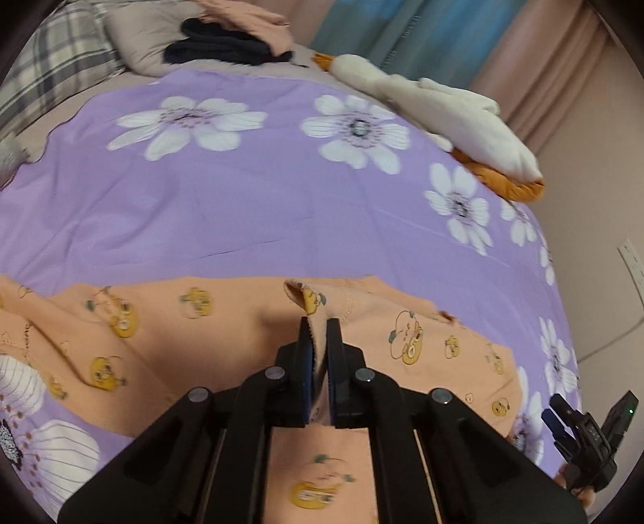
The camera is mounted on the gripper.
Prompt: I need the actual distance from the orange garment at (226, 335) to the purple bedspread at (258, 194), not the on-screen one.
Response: 16.9 centimeters.

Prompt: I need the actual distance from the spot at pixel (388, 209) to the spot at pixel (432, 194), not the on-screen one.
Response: 18.7 centimeters.

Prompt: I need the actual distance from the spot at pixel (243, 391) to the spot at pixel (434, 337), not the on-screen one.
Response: 18.5 centimeters.

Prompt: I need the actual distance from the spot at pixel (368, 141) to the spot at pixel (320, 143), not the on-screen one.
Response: 11.4 centimeters.

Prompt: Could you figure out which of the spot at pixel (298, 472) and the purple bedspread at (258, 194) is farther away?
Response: The purple bedspread at (258, 194).

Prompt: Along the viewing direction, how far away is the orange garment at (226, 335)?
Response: 16.2 centimeters.

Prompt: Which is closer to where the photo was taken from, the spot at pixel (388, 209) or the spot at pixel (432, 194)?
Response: The spot at pixel (388, 209).

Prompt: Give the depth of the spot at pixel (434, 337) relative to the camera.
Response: 20.0 centimeters.

